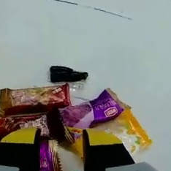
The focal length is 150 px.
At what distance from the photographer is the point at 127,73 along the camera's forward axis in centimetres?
23.2

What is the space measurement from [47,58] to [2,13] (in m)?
0.229

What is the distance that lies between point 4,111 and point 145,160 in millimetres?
160

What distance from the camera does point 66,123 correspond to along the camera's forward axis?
147 millimetres

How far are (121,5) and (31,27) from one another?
336mm

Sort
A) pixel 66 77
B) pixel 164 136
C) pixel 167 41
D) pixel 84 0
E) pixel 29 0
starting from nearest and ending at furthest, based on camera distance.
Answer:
pixel 164 136
pixel 66 77
pixel 167 41
pixel 29 0
pixel 84 0

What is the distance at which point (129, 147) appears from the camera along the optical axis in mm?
142

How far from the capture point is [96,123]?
0.155 metres

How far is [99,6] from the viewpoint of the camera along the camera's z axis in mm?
427

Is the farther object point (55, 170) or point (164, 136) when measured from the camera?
point (164, 136)

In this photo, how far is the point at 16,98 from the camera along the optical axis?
0.524 ft

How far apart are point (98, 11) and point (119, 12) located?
6.7 centimetres

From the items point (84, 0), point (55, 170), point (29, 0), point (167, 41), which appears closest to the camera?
point (55, 170)

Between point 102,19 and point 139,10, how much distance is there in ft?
0.653

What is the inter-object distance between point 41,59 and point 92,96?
0.097 meters

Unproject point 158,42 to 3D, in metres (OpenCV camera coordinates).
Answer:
(0.171, -0.091, 0.320)

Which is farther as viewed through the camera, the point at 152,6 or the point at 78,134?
the point at 152,6

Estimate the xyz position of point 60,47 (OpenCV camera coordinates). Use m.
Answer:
(-0.041, -0.065, 0.254)

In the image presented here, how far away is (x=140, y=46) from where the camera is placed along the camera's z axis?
0.295m

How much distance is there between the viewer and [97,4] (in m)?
0.441

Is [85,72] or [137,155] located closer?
[137,155]

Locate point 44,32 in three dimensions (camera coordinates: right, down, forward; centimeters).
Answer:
(-7.9, -10.2, 28.0)

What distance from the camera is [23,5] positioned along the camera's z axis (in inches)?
14.69
